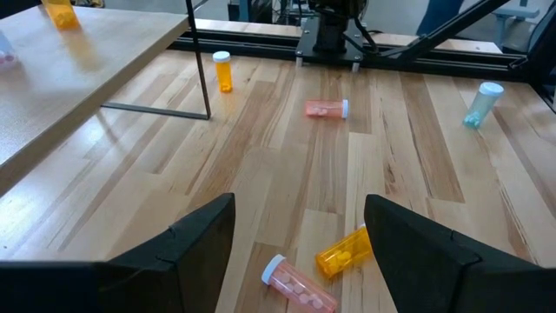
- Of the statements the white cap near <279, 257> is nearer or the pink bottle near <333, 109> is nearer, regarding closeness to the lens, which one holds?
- The white cap is nearer
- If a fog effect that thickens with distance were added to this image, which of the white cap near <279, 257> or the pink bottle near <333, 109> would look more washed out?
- The pink bottle
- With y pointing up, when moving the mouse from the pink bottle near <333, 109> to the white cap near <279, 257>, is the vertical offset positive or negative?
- Negative
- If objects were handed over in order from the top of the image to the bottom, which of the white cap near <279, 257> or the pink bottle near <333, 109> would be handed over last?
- The white cap
